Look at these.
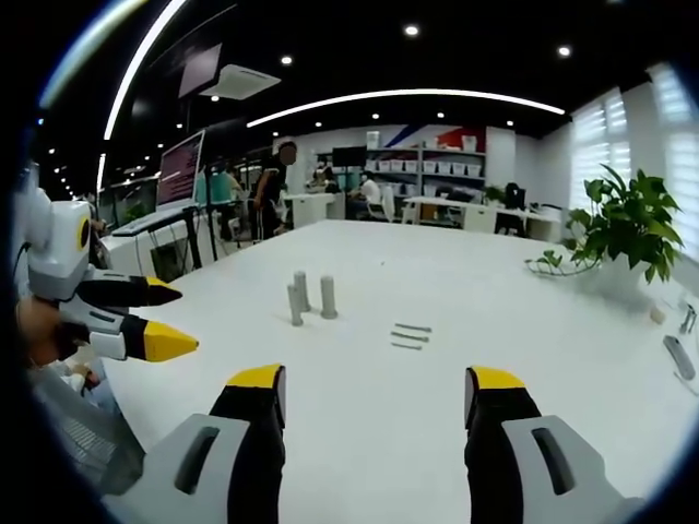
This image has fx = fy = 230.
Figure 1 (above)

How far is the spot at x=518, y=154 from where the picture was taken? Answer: 3.97 meters
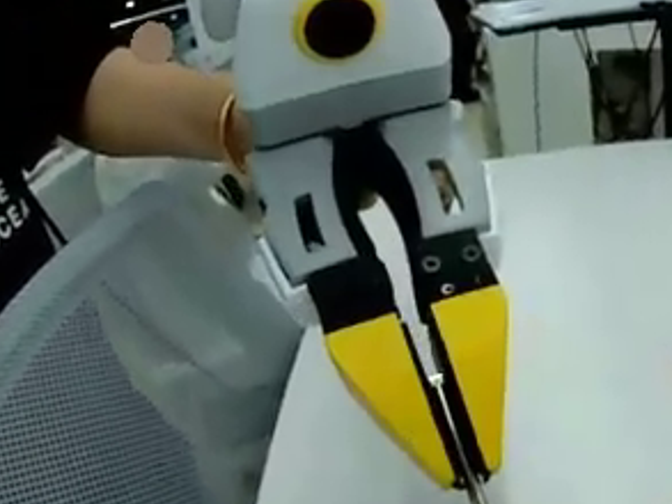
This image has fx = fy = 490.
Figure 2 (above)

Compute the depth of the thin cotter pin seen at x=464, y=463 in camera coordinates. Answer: 0.11 meters
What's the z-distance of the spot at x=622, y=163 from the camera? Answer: 0.45 meters
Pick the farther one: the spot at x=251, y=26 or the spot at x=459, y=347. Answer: The spot at x=251, y=26
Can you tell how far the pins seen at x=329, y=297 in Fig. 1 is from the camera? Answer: 0.34 meters
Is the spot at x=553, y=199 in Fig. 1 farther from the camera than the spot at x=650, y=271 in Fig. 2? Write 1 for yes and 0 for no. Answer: 1
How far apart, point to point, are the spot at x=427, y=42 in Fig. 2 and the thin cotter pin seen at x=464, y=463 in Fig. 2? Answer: 0.13 meters
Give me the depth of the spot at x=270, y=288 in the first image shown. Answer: 0.44 meters
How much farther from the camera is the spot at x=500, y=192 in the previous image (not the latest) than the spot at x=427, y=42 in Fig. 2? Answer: 2.67 meters
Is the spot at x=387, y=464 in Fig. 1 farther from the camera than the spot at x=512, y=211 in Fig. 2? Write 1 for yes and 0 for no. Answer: 0
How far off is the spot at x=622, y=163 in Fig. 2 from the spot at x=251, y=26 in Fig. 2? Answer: 0.45 meters
